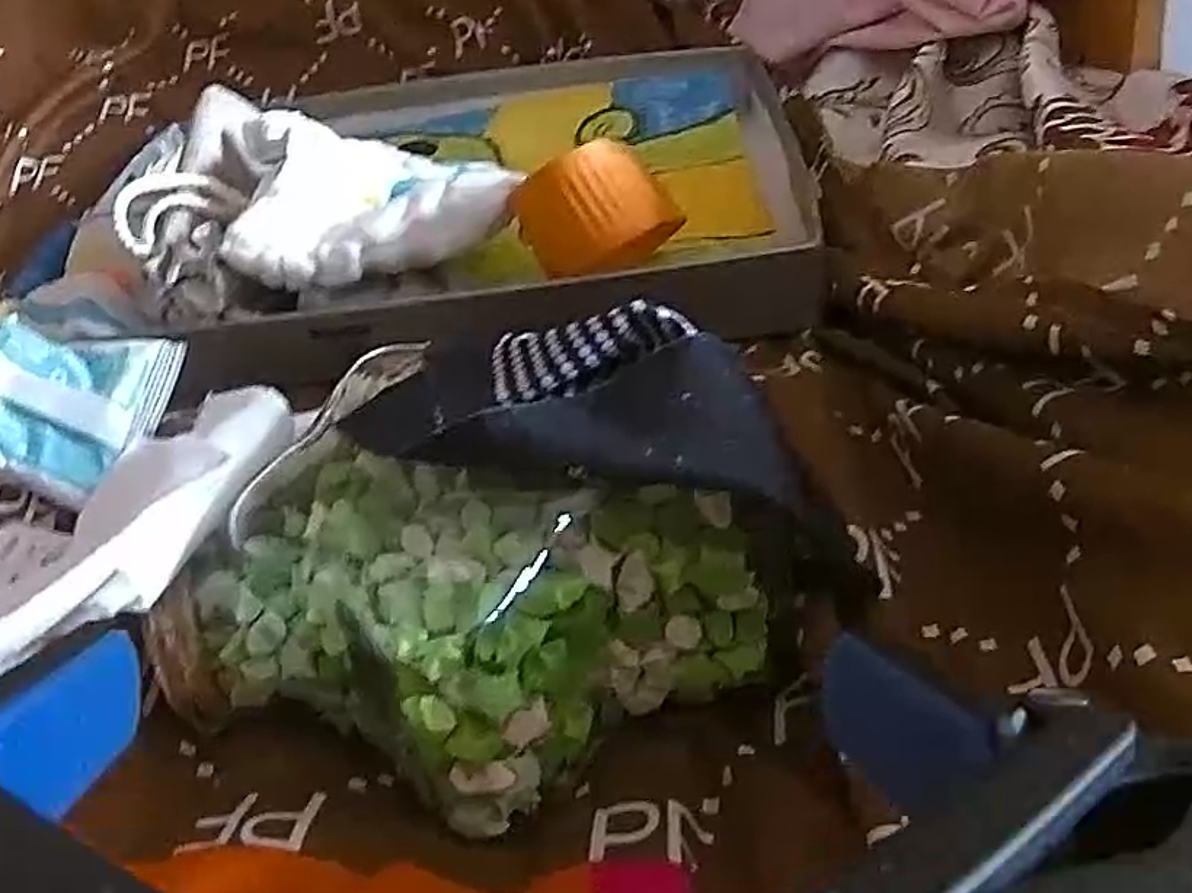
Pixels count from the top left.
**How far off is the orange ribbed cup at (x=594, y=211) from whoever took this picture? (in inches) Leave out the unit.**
15.1

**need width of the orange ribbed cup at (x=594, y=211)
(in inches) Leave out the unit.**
2.1

